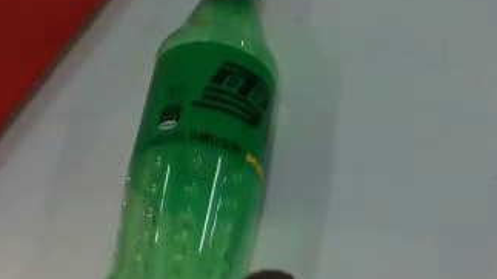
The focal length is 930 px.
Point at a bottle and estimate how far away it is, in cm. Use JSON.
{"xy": [194, 185], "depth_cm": 39.5}
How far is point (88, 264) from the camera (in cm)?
43.7
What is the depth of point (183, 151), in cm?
40.3
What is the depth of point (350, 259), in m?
0.434
